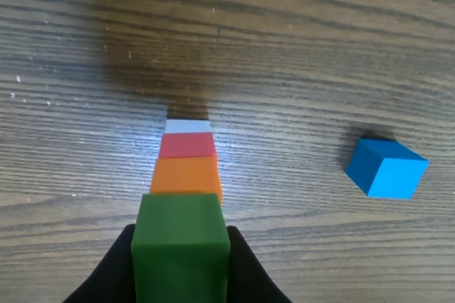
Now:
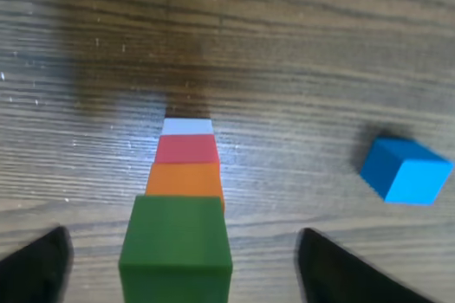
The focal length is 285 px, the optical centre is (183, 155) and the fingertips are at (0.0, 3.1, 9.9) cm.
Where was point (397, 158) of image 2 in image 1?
[378, 156]
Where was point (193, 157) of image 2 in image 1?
[193, 154]
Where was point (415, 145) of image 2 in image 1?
[395, 144]
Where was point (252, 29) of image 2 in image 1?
[247, 38]
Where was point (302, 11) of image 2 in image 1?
[292, 23]
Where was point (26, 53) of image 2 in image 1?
[40, 58]
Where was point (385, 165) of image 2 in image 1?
[368, 163]
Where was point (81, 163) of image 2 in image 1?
[88, 160]
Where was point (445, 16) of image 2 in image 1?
[419, 28]
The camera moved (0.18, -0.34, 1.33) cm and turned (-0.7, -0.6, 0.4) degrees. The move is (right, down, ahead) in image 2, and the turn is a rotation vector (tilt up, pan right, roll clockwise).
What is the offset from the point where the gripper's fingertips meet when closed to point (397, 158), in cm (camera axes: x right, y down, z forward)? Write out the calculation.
In image 1: (378, 156)
Lens distortion: small
With the camera's turn undone = (378, 156) rotated by (0.7, 0.6, -0.4) degrees = (382, 151)
Shift in x = 382 - 397 = -15 px
Pixels from centre = 382 - 183 = 199 px
Depth = (focal length · move right - pixels from centre · move ahead) / shift = (285 · 0.18 - 199 · 1.33) / (-15) = (51.3 - 264.67) / (-15) = -213.37 / (-15) = 14.2 cm
Right of the camera ≈ 10.8 cm
Down from the camera ≈ 0.1 cm
From the fingertips = (right, down, depth) - fingertips = (10.8, 0.1, 14.2) - (0.0, 3.1, 9.9) = (10.8, -3.0, 4.3) cm
Between the fingers? no
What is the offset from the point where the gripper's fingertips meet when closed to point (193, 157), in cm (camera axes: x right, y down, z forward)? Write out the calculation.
In image 1: (193, 154)
Lens distortion: small
With the camera's turn undone = (193, 154) rotated by (0.7, 0.6, -0.4) degrees = (196, 150)
Shift in y = 150 - 157 = -7 px, too small to triangulate
Depth by eye ≈ 11.3 cm
Right of the camera = (x - centre x) · depth / focal length = (193 - 183) · 11.3 / 285 = 0.4 cm
Down from the camera = (y - centre y) · depth / focal length = (157 - 155) · 11.3 / 285 = 0.1 cm
From the fingertips = (right, down, depth) - fingertips = (0.4, 0.1, 11.3) - (0.0, 3.1, 9.9) = (0.4, -3.0, 1.4) cm
Between the fingers? no
